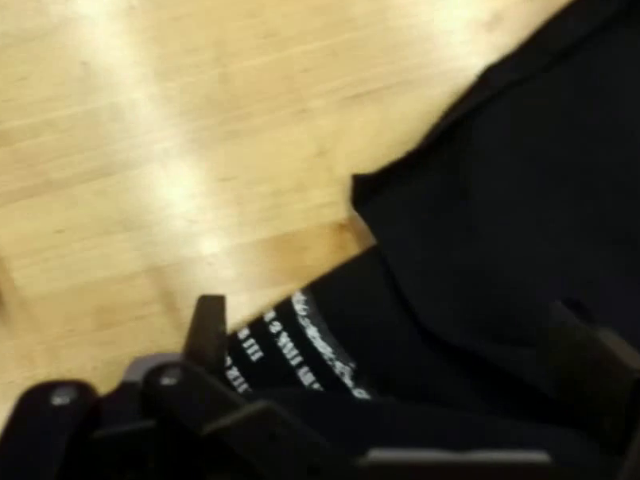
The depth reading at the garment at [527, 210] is 27.0 cm.
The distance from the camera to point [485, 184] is 27.4 cm.
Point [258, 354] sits 29.2 cm from the camera.
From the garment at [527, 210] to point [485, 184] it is 2.2 cm.
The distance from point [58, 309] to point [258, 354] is 11.4 cm.
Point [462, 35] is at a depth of 29.8 cm.
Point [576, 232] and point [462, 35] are 11.2 cm apart.
